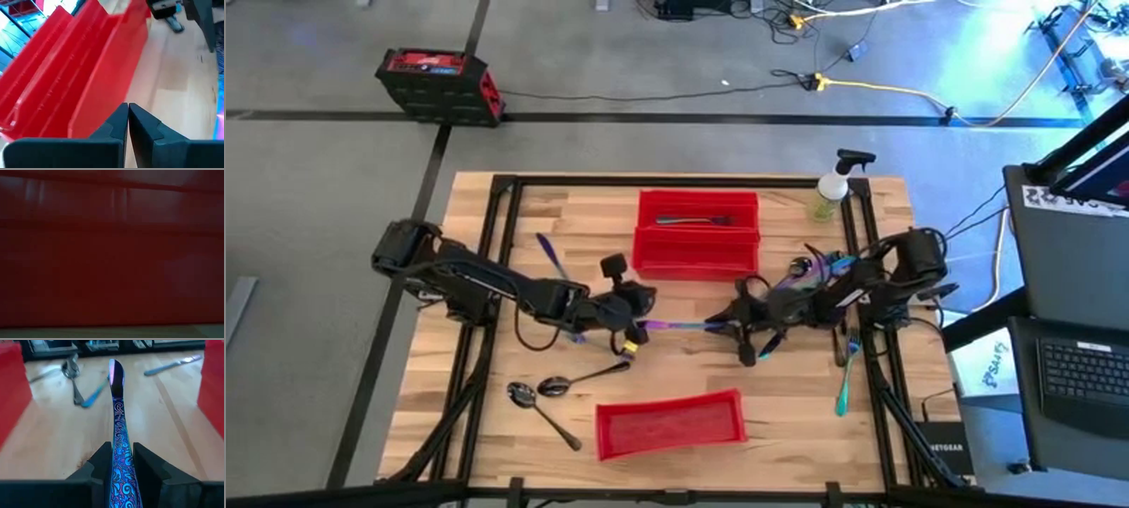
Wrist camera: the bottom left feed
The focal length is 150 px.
Comparing the spot at (x=56, y=425) with the spot at (x=134, y=391), the object at greater depth is the spot at (x=134, y=391).
Seen from the camera, the spot at (x=37, y=411) lies at a depth of 272 mm.
Of the spot at (x=195, y=438) and the spot at (x=152, y=387), the one nearer the lens is the spot at (x=195, y=438).
The estimated depth of the spot at (x=13, y=463) from the camera is 181 mm.
Along the camera's viewing axis, the spot at (x=25, y=373) is 290 mm out.
Measured in 3D, the distance from the spot at (x=37, y=411) to the spot at (x=152, y=387) is 230 mm.
The spot at (x=13, y=463) and the spot at (x=134, y=391) are 236 mm apart.
